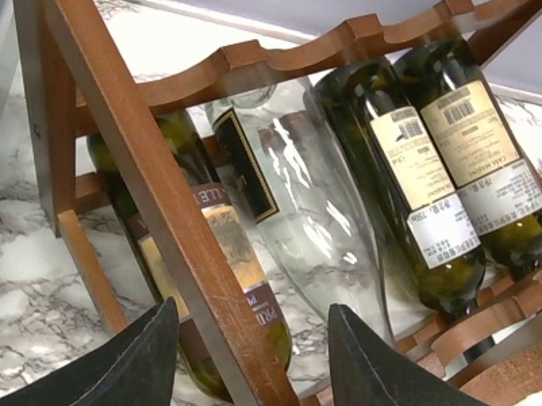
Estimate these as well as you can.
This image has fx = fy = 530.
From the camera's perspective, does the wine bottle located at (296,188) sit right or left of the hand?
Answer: right
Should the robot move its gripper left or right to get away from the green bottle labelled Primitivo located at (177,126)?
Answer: right
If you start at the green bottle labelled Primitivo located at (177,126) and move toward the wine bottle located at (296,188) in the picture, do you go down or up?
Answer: down
